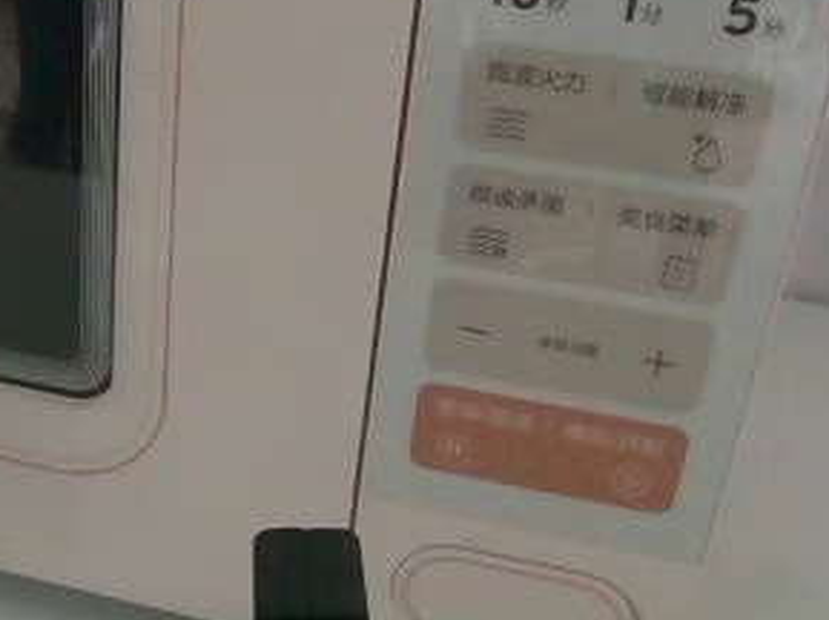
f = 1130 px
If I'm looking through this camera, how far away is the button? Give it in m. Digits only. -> 0.267
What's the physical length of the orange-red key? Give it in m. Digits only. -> 0.059
